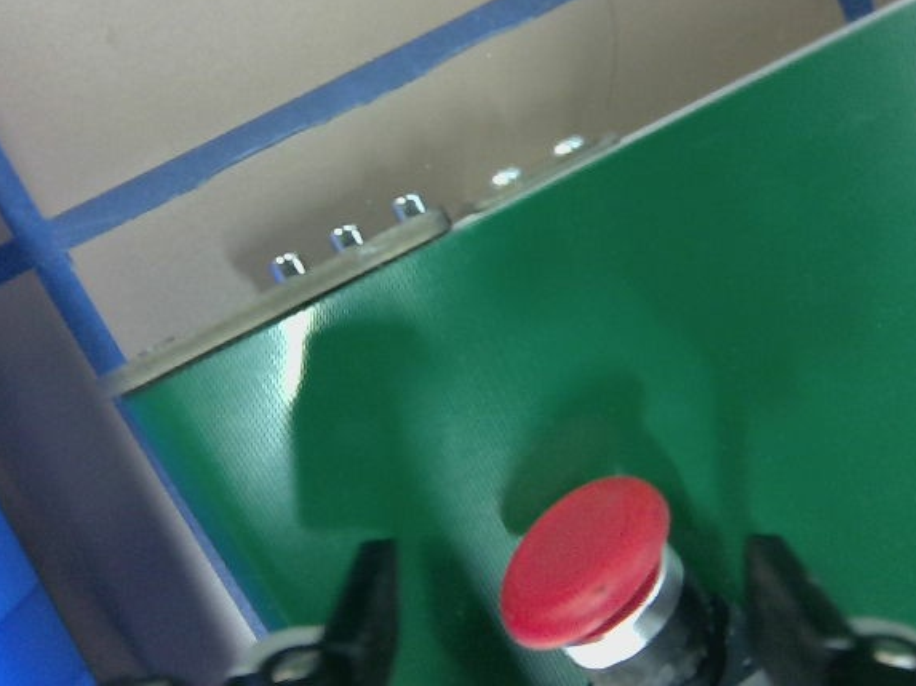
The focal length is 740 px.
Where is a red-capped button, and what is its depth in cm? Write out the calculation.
Pixel: (585, 565)
Opposite edges: (513, 636), (658, 492)
Apparent size = √((658 − 513)² + (636 − 492)²) = 204 px
Physical size ≈ 4.2 cm
Distance from the camera = focal length × physical size ÷ apparent size = 740 × 4.2 ÷ 204 = 15.2 cm
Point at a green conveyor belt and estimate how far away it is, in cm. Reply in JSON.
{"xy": [752, 314], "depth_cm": 16.1}
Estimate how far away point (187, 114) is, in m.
0.211
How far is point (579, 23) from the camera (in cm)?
21.5
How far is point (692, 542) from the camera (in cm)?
16.7
